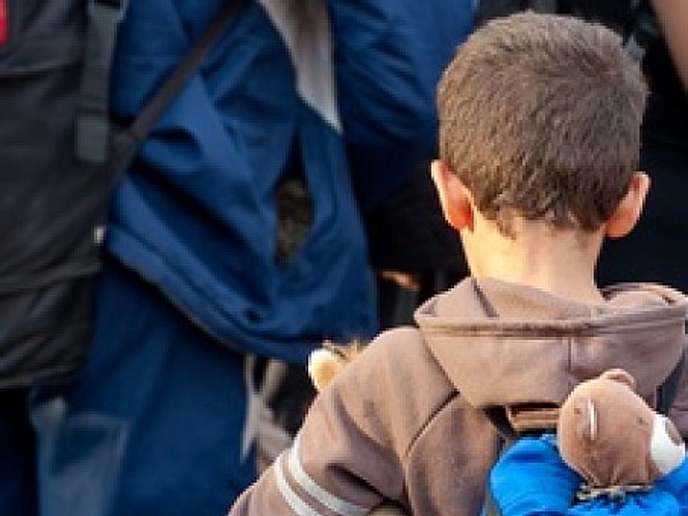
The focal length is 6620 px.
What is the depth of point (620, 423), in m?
4.888
